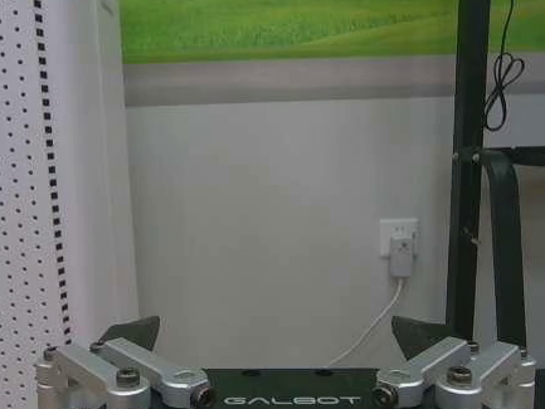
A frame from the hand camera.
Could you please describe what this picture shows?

An open robot gripper faces a pale wall with a plugged-in white cable, a green grassy picture above, a perforated white panel on the left and a black frame on the right.

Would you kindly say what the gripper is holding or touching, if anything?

The gripper does not appear to be holding or touching anything.

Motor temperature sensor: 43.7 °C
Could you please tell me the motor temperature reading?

43.7 °C

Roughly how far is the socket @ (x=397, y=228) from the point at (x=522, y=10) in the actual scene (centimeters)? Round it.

About 52 cm.

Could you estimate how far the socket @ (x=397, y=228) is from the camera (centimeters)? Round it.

About 109 cm.

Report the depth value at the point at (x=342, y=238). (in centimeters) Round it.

About 110 cm.

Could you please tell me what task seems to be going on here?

No clear task is visible

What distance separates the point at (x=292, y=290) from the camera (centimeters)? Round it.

About 111 cm.

